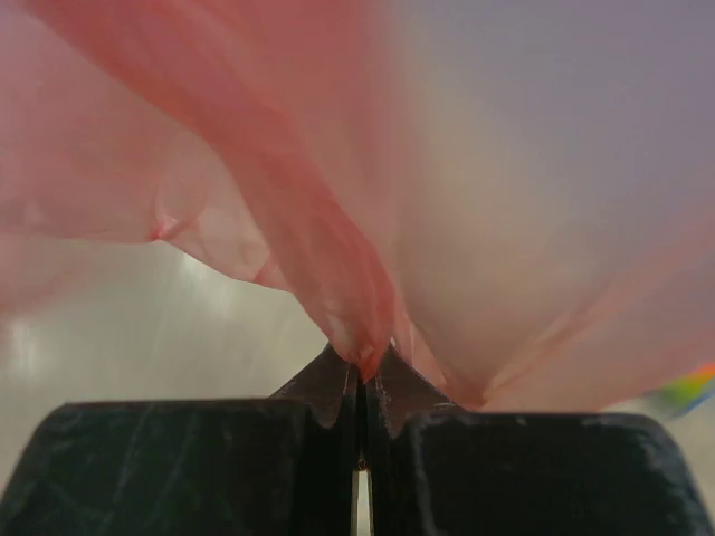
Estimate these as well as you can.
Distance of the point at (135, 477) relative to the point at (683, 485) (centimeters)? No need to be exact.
4 centimeters

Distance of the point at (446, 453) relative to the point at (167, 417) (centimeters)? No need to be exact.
2 centimeters

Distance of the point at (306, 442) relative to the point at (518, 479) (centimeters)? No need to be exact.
2 centimeters

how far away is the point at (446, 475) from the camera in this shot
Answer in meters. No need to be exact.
0.03 meters

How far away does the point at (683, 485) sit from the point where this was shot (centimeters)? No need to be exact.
3 centimeters

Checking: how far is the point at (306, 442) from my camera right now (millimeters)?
41 millimeters

